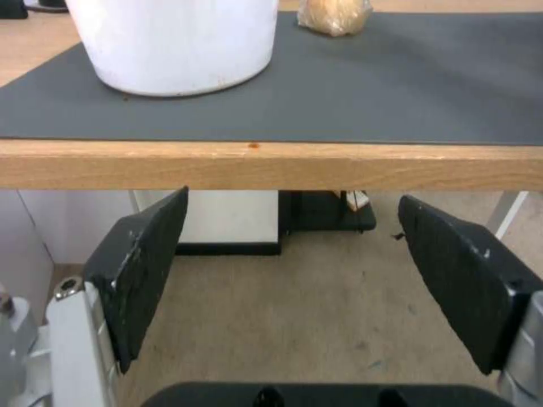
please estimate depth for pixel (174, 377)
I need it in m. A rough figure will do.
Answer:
0.86
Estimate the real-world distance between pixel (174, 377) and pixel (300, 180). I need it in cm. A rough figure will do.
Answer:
84
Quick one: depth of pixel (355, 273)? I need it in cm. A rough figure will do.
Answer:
111
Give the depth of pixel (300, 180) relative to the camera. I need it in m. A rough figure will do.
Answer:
0.21
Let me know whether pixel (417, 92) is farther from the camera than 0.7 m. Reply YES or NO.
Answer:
NO
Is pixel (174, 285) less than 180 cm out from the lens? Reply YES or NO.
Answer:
YES
